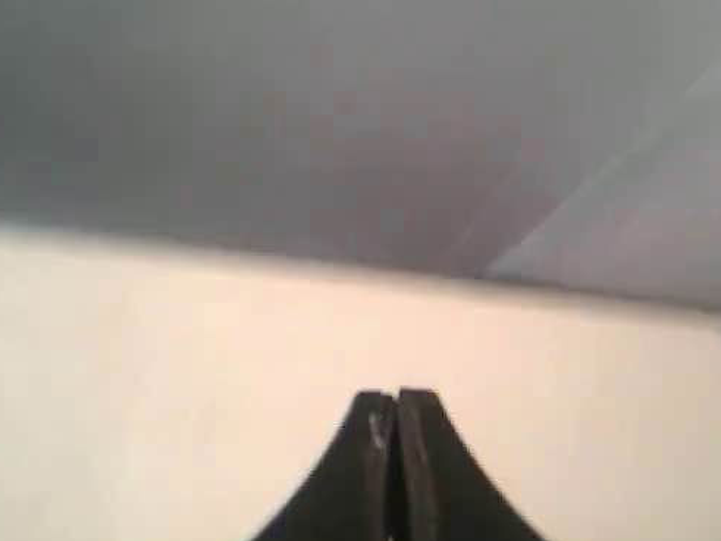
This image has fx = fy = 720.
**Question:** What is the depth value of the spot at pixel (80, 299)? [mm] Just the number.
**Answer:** 350

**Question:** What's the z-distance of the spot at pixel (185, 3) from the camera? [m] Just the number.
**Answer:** 0.348

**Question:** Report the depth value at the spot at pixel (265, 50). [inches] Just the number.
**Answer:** 14.7

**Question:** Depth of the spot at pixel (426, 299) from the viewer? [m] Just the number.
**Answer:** 0.421

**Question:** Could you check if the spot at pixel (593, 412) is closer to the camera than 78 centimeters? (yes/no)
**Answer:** Yes

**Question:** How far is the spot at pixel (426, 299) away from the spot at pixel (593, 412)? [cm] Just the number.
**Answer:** 11.9

